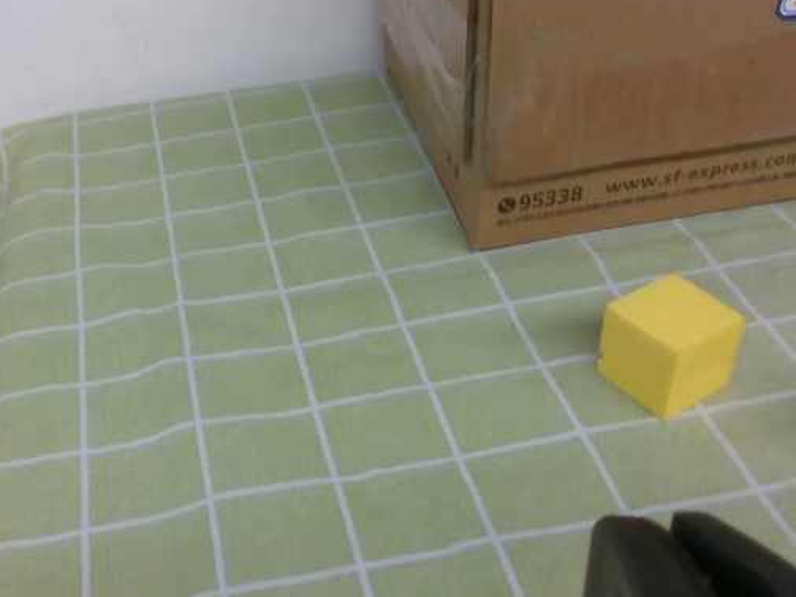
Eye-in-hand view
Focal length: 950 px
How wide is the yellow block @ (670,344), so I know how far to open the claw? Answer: about 6 cm
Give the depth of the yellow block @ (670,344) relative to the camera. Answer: about 36 cm
